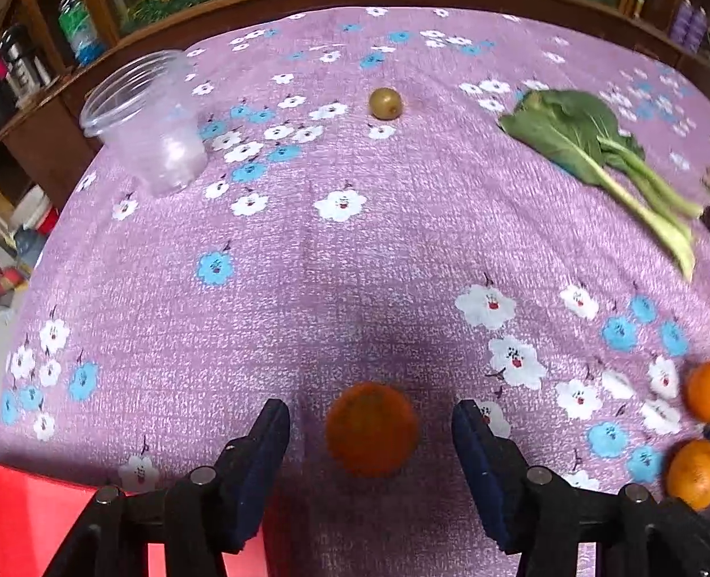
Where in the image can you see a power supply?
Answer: no power supply in view
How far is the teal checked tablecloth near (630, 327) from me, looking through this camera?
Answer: can't see any teal checked tablecloth
